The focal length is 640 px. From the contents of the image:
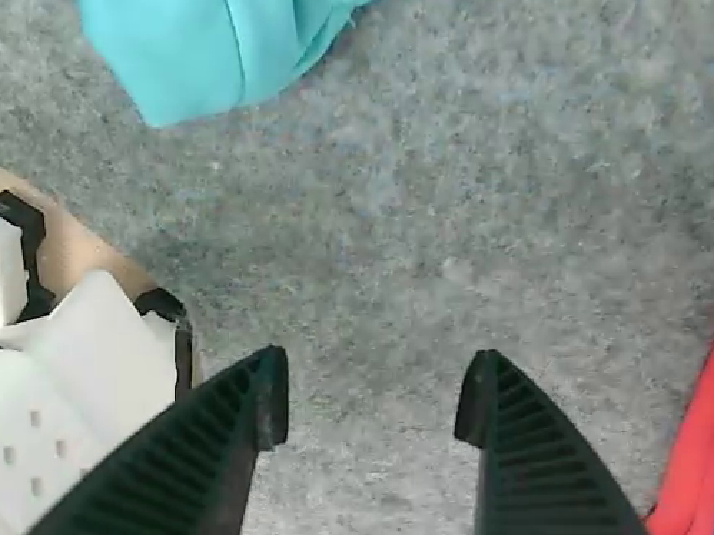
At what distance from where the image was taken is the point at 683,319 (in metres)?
0.21

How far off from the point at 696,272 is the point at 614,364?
3.9 cm

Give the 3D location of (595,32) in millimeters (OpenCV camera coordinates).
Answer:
(61, -60, 168)

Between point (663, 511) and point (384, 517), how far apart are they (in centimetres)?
10.0

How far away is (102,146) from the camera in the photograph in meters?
0.18

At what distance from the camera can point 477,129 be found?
0.18 meters

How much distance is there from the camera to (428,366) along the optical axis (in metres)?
0.22

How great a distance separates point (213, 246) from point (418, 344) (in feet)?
0.24

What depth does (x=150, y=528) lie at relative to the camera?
0.08 m

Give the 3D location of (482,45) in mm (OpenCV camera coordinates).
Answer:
(33, -58, 169)

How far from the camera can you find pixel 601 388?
219 millimetres

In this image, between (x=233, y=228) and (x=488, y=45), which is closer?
(x=488, y=45)

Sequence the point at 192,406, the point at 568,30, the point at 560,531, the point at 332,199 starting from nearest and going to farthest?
the point at 560,531
the point at 192,406
the point at 568,30
the point at 332,199

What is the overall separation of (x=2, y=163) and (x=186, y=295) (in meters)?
0.07

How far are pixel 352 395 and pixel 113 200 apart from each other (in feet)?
0.33

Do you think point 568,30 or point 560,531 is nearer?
point 560,531

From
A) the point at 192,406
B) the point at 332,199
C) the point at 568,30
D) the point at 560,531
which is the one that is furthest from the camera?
the point at 332,199

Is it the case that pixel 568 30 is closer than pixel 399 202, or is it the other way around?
pixel 568 30

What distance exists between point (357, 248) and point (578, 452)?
10.7cm

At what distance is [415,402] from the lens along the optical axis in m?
0.22

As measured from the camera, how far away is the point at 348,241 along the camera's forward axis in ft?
0.64

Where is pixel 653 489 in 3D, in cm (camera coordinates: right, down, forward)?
(10.8, 8.1, 24.0)

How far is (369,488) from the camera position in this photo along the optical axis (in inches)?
9.56
